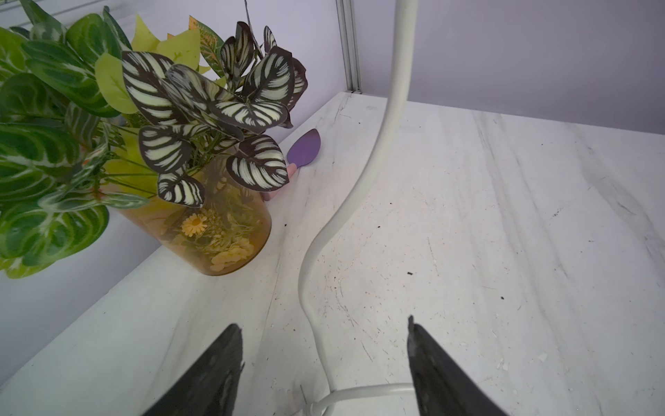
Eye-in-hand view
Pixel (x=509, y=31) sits 0.44 meters from the camera.
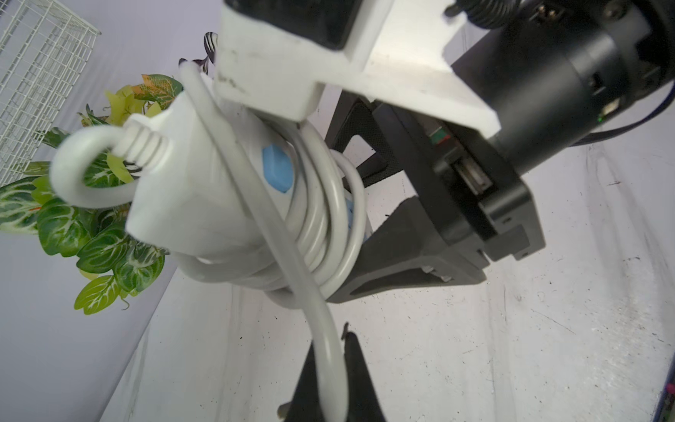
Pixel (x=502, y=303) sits 0.32 meters from the camera.
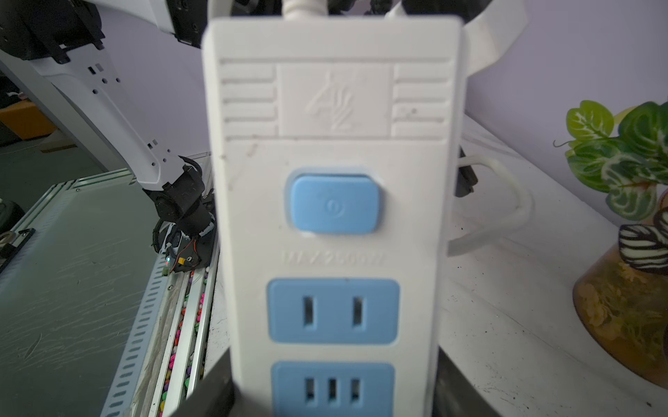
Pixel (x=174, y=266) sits 0.46 meters from the camera.
